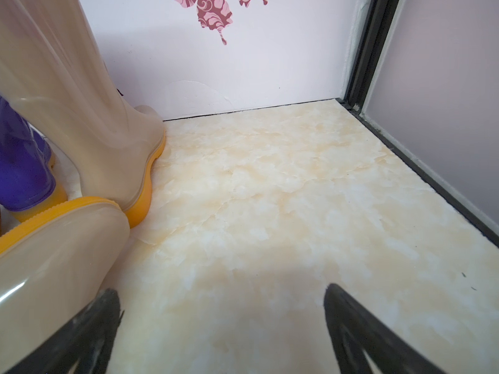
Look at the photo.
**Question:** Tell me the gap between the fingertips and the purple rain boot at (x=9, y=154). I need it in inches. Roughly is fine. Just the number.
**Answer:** 10

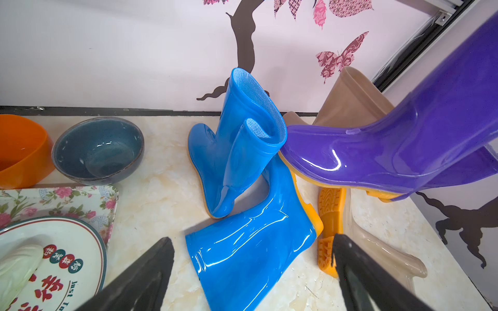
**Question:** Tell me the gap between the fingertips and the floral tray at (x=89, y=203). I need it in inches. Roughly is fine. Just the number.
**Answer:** 15

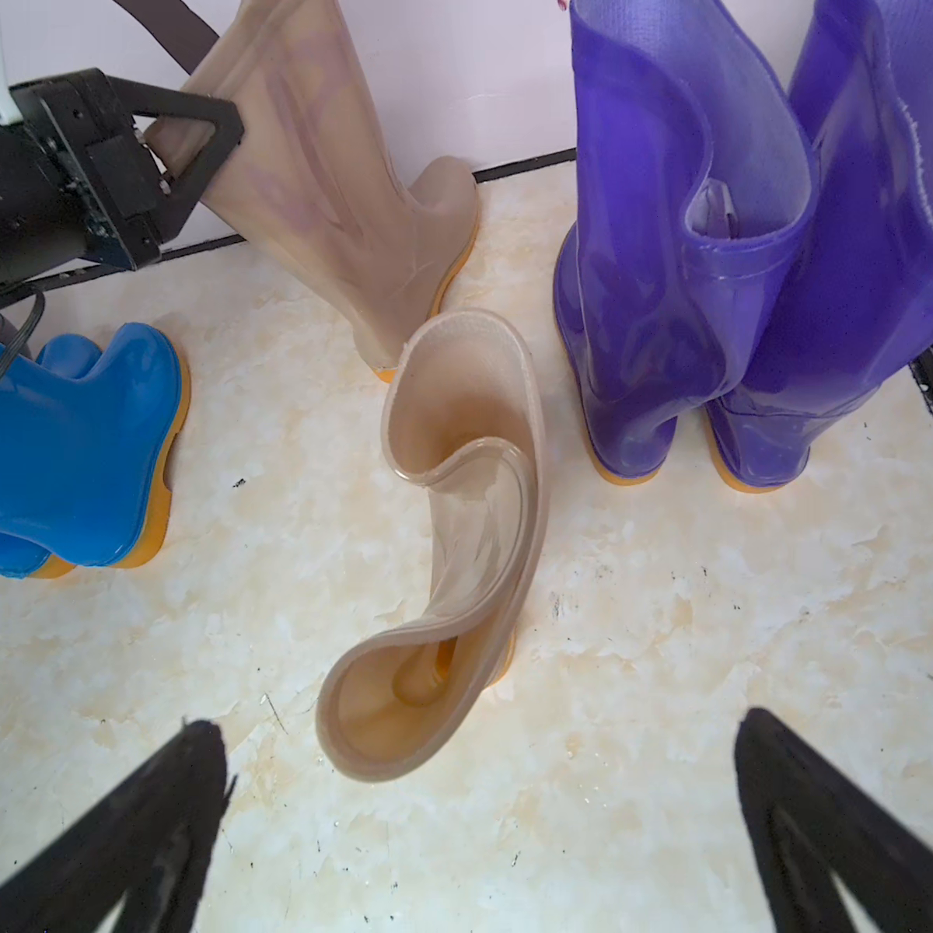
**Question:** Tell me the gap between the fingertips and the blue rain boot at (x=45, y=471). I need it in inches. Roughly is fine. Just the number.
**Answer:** 17

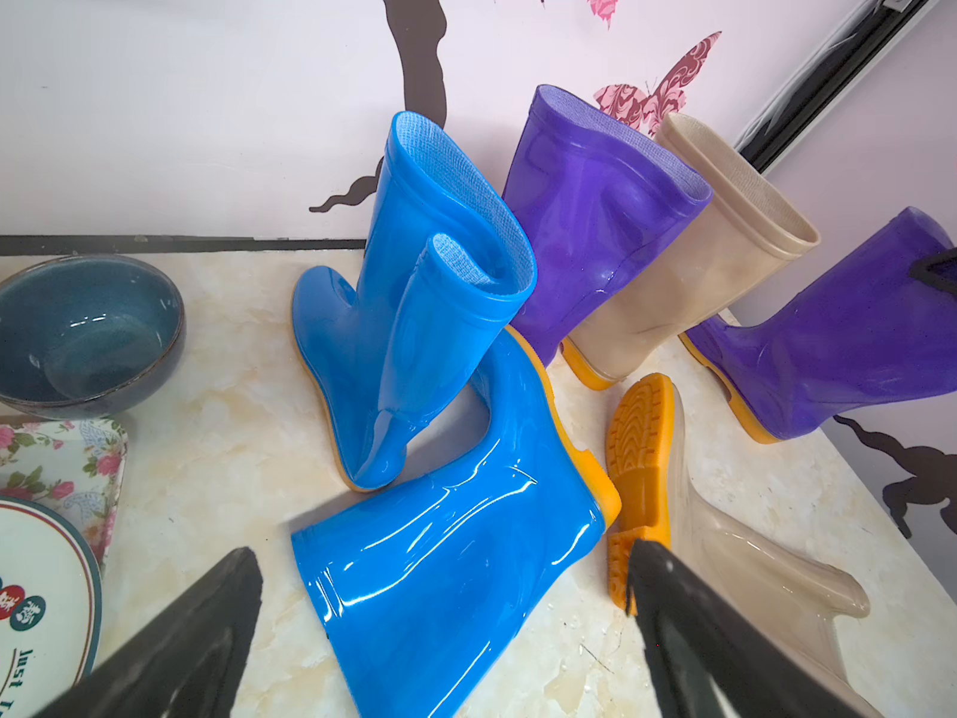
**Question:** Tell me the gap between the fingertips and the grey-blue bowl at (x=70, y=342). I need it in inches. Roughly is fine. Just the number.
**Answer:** 16

